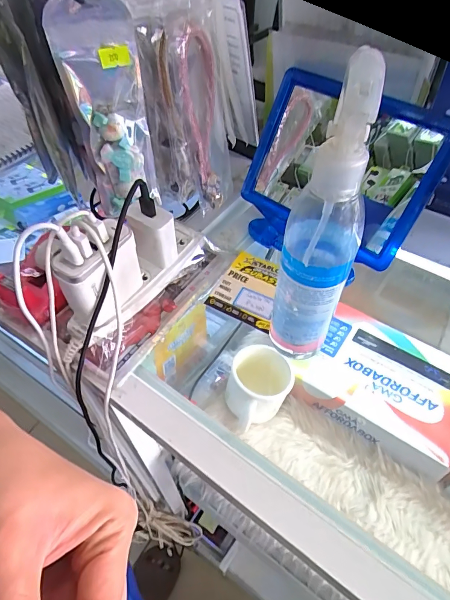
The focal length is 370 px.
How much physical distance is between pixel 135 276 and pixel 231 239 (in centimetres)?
13.5

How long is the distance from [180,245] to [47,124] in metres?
0.161

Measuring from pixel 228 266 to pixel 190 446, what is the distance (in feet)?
0.592

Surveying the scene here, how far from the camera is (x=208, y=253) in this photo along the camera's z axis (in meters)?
0.382

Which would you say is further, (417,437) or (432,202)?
(417,437)

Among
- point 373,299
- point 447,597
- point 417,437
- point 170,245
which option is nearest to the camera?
point 447,597

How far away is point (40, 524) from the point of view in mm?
170

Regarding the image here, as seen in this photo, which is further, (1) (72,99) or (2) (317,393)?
(2) (317,393)

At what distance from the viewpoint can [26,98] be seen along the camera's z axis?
1.140 ft

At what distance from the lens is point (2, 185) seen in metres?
0.873

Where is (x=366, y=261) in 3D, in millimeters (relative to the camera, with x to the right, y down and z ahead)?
(132, -36, 348)

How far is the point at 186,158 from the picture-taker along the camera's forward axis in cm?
36.0

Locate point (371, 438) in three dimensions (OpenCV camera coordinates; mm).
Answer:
(197, 187, 504)

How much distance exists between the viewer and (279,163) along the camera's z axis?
0.471 metres

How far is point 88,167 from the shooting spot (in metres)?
0.383

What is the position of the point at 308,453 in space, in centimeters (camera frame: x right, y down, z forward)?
(11.0, 20.2, 49.4)

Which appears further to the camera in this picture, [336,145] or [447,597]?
[447,597]

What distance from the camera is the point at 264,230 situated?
420 millimetres

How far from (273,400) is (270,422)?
0.060 metres

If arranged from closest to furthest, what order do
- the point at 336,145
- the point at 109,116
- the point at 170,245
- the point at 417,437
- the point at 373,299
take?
the point at 336,145, the point at 109,116, the point at 170,245, the point at 417,437, the point at 373,299

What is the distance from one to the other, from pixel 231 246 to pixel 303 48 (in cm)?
22.5

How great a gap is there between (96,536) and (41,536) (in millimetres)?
27

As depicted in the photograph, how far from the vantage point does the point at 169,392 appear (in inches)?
11.97
